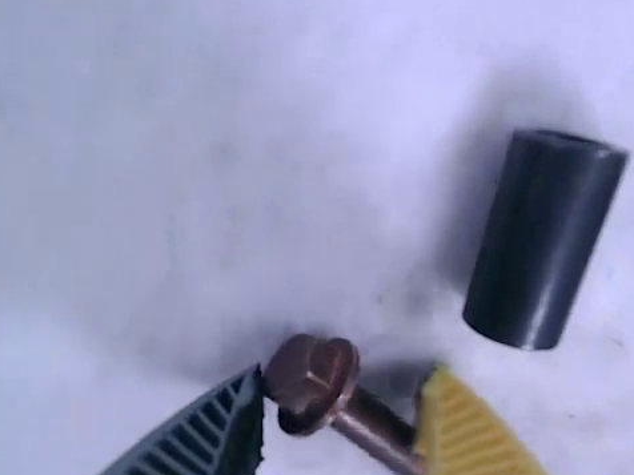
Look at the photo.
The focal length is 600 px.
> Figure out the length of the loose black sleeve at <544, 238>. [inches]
1.4 inches
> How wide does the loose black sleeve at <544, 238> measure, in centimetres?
1.8 centimetres
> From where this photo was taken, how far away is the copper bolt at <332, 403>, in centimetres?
11.0 centimetres
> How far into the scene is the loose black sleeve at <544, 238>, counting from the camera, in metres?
0.100 metres
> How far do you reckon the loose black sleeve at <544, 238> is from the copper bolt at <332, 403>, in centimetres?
4.7 centimetres
